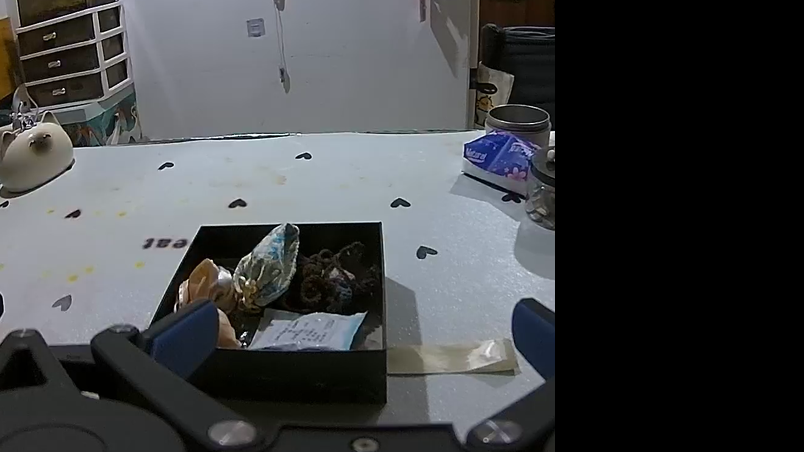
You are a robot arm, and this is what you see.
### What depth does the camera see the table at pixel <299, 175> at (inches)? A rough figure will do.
29 inches

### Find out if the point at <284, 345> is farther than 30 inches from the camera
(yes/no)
no

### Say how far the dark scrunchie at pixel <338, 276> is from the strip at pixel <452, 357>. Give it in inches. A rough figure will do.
5 inches

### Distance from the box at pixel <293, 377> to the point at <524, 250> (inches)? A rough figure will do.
13 inches

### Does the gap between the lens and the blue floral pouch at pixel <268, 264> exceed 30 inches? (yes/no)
no

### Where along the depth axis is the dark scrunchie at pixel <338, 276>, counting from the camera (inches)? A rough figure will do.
17 inches

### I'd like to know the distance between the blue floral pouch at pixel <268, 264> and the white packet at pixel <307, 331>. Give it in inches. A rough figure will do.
3 inches

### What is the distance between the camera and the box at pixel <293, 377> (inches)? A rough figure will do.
14 inches

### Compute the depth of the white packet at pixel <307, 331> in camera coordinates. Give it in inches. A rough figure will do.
15 inches

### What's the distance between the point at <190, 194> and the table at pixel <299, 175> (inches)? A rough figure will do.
7 inches

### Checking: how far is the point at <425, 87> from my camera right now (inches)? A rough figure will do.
52 inches

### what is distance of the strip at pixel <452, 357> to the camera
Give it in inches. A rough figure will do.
15 inches

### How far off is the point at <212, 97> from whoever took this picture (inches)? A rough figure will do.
59 inches

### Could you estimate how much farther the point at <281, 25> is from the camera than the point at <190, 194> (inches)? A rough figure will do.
24 inches

